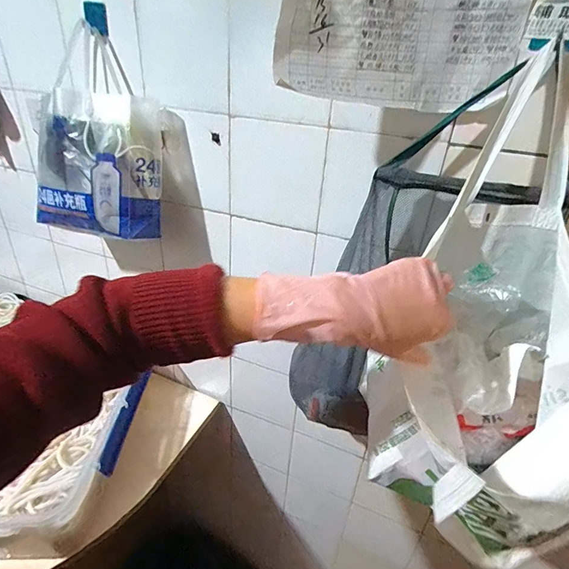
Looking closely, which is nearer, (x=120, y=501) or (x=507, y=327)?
(x=507, y=327)

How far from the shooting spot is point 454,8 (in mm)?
390

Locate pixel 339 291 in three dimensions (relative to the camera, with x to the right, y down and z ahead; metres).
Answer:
(0.046, 0.005, 0.312)

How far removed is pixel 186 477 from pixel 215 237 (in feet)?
2.587

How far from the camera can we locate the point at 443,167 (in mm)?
474

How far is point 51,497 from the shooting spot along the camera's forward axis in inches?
21.54

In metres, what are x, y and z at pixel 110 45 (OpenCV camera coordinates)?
(-0.276, -0.379, 0.586)

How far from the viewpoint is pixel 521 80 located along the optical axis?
0.380 meters

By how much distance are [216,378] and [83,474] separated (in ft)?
1.370

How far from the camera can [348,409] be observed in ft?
1.934

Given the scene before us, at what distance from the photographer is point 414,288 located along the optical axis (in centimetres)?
33.7

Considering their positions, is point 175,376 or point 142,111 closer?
point 142,111

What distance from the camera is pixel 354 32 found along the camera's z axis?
394mm

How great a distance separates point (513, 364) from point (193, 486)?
3.311ft

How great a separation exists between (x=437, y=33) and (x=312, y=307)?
33.8 cm

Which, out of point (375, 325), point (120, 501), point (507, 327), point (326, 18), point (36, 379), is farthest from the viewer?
point (120, 501)

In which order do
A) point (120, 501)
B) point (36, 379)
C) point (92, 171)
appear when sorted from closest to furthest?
point (36, 379) → point (92, 171) → point (120, 501)

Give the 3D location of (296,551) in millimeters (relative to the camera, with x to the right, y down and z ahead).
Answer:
(39, 857, 1201)

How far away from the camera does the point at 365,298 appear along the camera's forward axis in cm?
31.6

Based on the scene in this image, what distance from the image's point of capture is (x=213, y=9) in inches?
19.72

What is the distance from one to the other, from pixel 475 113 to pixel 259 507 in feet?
3.924

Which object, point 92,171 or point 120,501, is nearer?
point 92,171

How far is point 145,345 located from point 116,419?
42.9 cm
